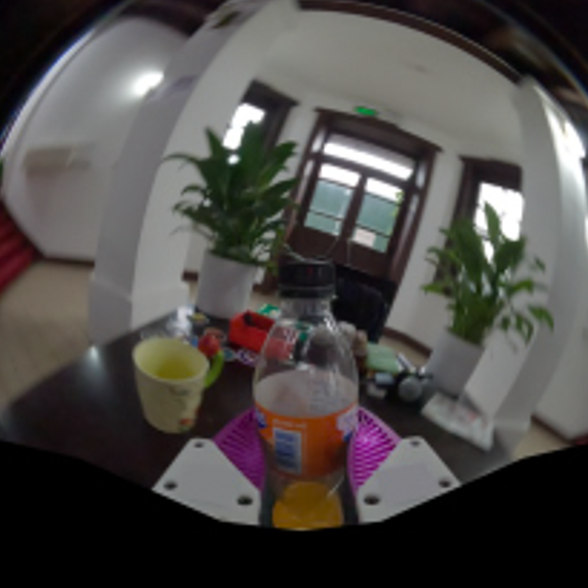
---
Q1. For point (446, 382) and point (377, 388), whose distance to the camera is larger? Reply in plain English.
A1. It would be point (446, 382).

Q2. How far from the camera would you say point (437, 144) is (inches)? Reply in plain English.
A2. Maybe 102.3 inches.

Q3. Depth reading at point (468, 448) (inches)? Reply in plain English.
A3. It's 13.0 inches away.

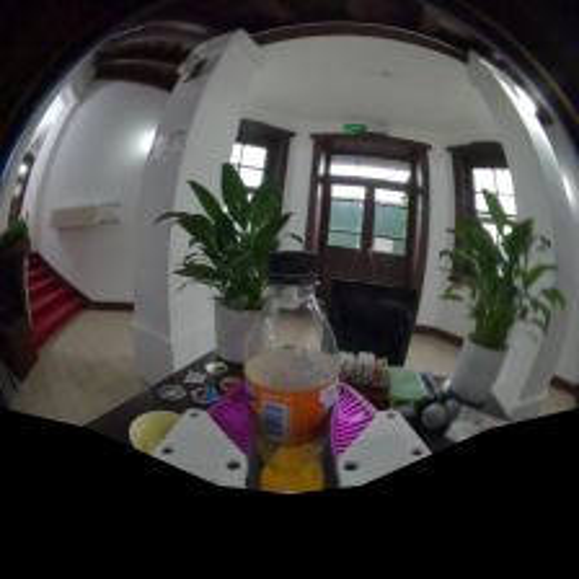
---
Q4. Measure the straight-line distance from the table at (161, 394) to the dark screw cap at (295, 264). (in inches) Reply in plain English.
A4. Somewhere around 18.5 inches.

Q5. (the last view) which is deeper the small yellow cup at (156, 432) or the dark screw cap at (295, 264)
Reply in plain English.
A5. The more distant is the small yellow cup.

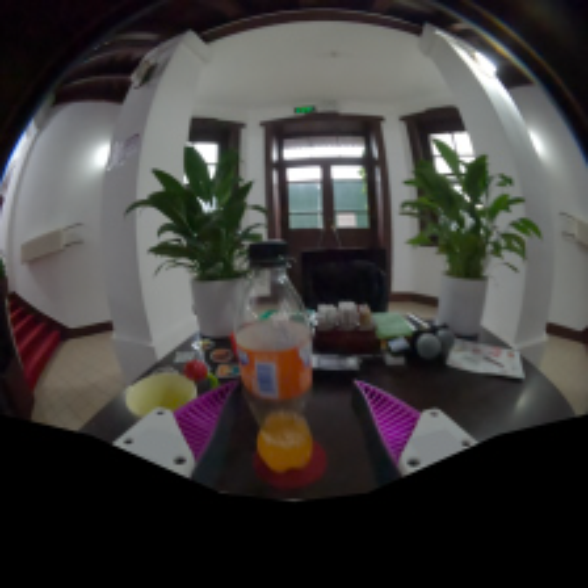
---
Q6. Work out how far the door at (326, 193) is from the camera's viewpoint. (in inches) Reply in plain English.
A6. I'd estimate 130.0 inches.

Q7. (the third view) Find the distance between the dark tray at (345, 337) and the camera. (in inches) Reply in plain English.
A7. The camera is 19.9 inches from the dark tray at (345, 337).

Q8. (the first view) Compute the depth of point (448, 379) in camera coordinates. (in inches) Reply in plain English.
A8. Maybe 22.5 inches.

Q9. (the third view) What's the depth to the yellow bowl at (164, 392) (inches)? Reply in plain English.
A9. Maybe 9.7 inches.

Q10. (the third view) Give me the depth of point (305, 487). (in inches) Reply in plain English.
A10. The depth is 7.0 inches.

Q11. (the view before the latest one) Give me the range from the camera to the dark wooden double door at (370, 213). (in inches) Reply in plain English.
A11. 126.2 inches, roughly.

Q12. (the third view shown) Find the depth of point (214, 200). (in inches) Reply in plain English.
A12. That's 22.7 inches.

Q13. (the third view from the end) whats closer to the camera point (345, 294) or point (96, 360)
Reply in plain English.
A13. Point (96, 360), it seems.

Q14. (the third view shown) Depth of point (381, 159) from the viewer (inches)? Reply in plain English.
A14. 105.8 inches, roughly.

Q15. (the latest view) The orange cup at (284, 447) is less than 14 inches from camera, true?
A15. yes

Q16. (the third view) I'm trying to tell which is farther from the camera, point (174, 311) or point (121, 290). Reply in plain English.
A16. Point (174, 311) lies farther out.

